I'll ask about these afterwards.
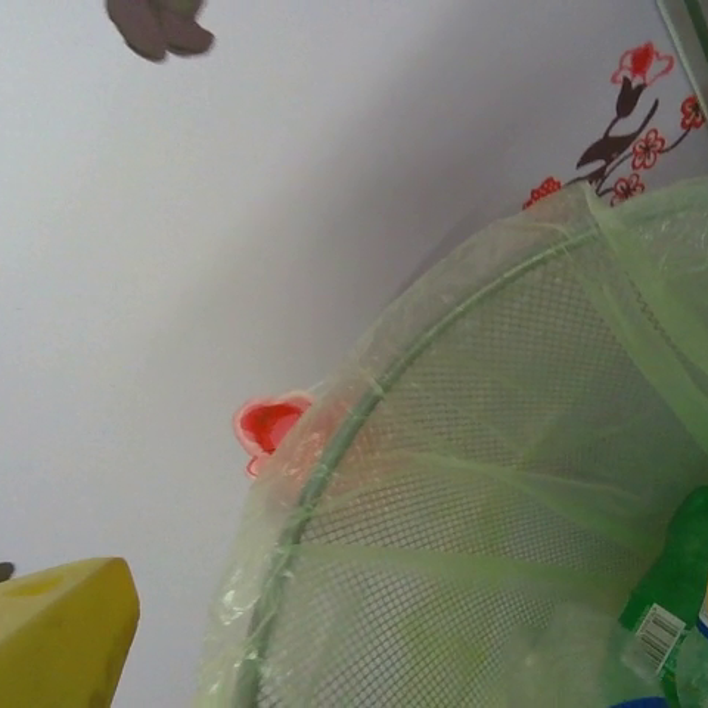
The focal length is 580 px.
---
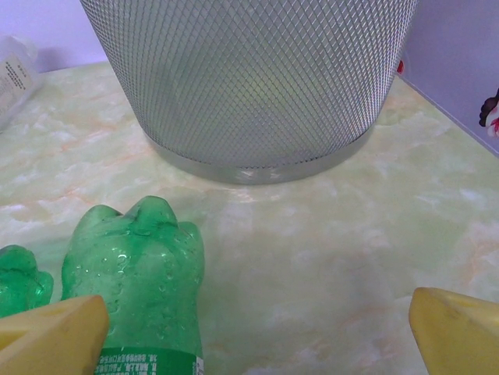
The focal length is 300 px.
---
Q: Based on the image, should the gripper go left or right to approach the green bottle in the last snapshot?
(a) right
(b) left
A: (b)
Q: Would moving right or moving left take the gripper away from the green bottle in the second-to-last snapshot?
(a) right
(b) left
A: (b)
